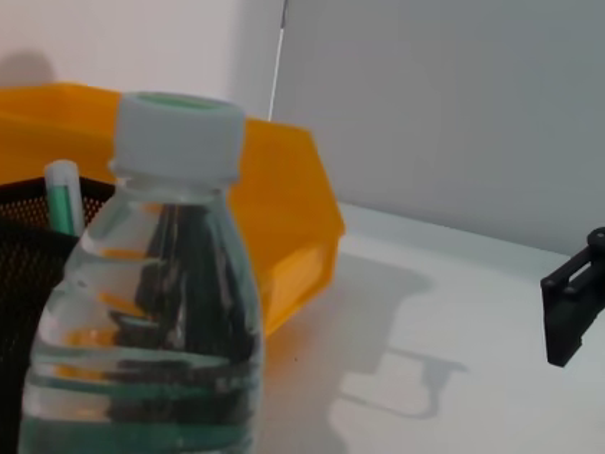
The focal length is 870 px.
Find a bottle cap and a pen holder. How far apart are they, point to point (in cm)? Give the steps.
Bottle cap: pixel (171, 137), depth ≈ 20.1 cm
Pen holder: pixel (9, 259), depth ≈ 33.6 cm
Difference across the image ≈ 10.8 cm
Depth difference = 33.6 - 20.1 = 13.5 cm
Total distance = √(difference across the image² + depth difference²) = √(10.8² + 13.5²) = 17.3 cm
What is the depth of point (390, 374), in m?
0.510
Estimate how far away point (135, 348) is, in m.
0.198
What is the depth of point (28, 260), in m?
0.333
